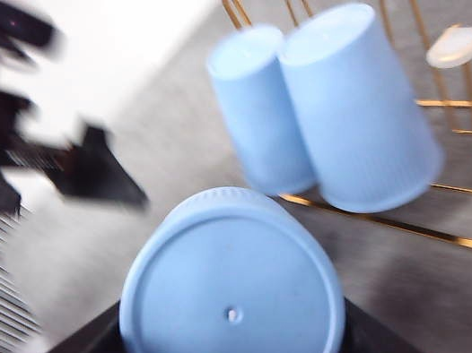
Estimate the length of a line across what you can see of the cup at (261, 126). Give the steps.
Actual span ≈ 12.6 cm
Edge pixels: (240, 30), (277, 194)
Apparent span = √((277 - 240)² + (194 - 30)²) = 168 px
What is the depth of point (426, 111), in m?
0.352
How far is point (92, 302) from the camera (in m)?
0.474
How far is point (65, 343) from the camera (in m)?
0.094
